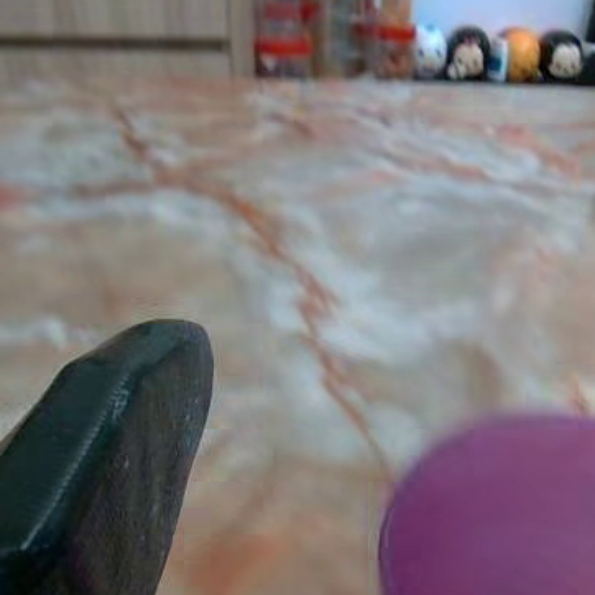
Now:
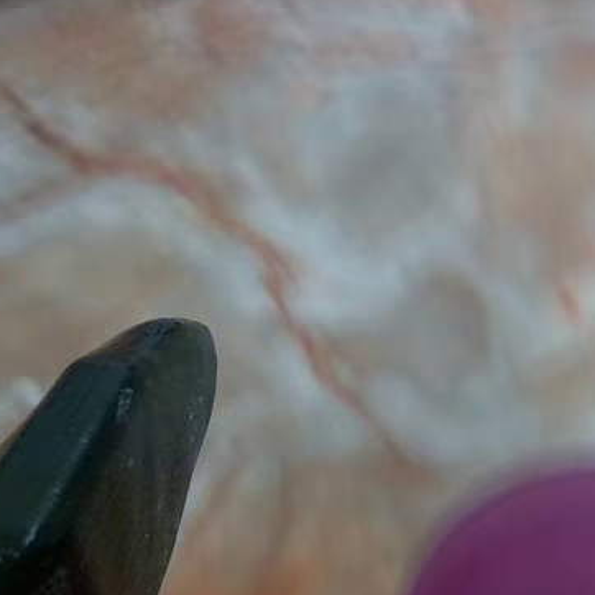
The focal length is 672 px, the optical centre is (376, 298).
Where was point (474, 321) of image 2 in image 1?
[486, 387]
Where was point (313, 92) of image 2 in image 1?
[386, 183]
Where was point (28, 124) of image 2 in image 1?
[128, 137]
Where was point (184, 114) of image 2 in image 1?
[268, 167]
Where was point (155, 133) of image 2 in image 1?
[237, 174]
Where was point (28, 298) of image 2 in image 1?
[80, 259]
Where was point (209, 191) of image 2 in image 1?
[272, 227]
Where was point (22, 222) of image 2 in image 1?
[95, 204]
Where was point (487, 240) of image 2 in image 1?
[514, 331]
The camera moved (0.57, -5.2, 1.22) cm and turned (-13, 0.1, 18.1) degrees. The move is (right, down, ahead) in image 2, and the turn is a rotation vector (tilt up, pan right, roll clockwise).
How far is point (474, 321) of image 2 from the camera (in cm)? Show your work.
Same point in image 1: (486, 387)
Lens distortion: small
Corrected for the turn = (486, 387) rotated by (13, -0.1, -18.1) degrees = (483, 198)
Parallax in y = 198 - 321 = -123 px
Pixels from centre = 198 - 298 = -100 px
Depth = (focal length · move down - pixels from centre · move ahead) / parallax = (672 · (-5.2) - (-100) · 1.22) / (-123) = (-3494.4 - (-122)) / (-123) = -3372.4 / (-123) = 27.4 cm
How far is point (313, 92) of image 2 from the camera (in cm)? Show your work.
Same point in image 1: (386, 183)
Lens distortion: small
Corrected for the turn = (386, 183) rotated by (13, -0.1, -18.1) degrees = (322, 22)
Parallax in y = 22 - 92 = -70 px
Pixels from centre = 22 - 298 = -276 px
Depth = (focal length · move down - pixels from centre · move ahead) / parallax = (672 · (-5.2) - (-276) · 1.22) / (-70) = (-3494.4 - (-336.72)) / (-70) = -3157.68 / (-70) = 45.1 cm
